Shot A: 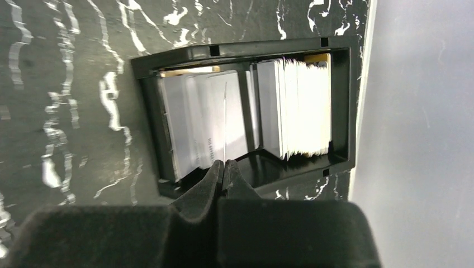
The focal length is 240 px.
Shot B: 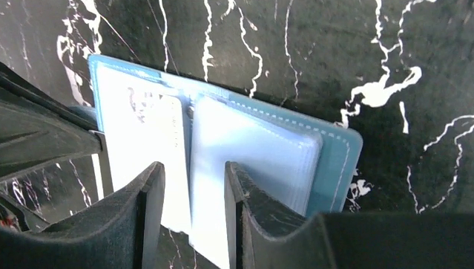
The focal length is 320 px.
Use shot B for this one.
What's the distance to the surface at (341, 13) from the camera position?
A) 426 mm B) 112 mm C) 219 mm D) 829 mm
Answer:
B)
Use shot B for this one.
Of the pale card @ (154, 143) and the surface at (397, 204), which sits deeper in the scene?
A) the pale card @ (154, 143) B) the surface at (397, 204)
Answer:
A)
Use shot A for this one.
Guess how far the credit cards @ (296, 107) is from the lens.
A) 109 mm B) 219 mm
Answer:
B)
